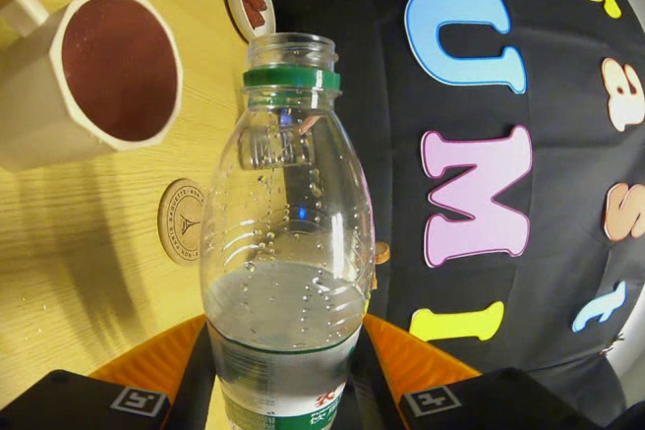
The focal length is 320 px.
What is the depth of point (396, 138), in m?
0.690
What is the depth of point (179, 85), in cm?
14.1
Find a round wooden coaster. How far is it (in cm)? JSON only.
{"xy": [181, 209], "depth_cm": 30.5}
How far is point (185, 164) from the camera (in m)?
0.327
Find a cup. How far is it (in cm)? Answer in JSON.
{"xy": [63, 110], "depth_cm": 8.1}
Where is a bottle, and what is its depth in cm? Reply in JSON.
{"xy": [285, 231], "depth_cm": 9.0}
